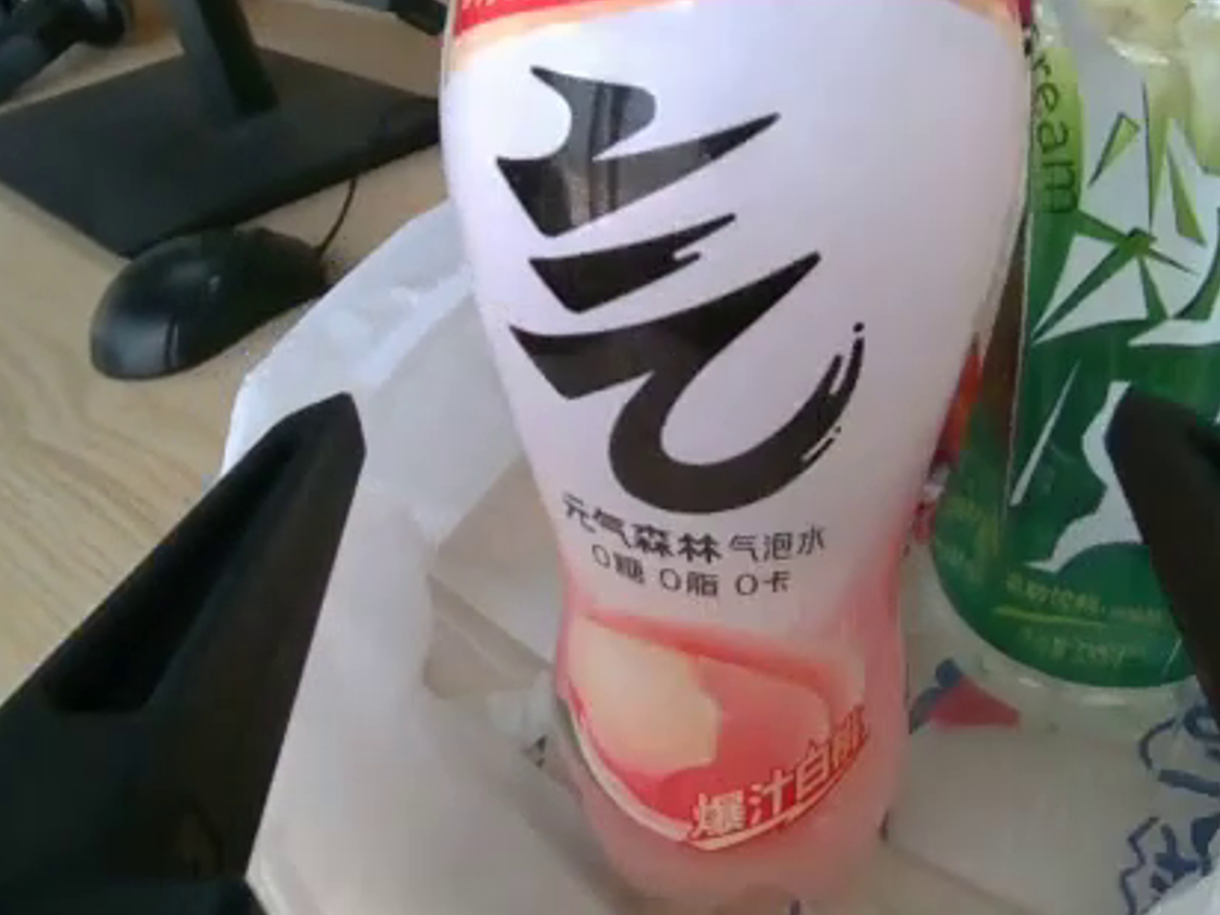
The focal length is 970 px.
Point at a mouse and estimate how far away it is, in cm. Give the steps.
Pixel: (211, 282)
Opposite edges: (93, 351), (295, 239)
Size in the image = √((295 - 93)² + (351 - 239)²) = 231 px
Physical size ≈ 8.3 cm
Distance from the camera = focal length · physical size / size in the image = 970 · 8.3 / 231 = 34.9 cm
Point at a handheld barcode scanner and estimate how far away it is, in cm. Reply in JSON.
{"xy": [45, 877], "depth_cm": 6.0}
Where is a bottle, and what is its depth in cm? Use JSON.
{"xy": [729, 102], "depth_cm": 7.6}
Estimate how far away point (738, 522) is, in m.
0.109
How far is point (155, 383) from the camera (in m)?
0.340
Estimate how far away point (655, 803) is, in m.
0.152
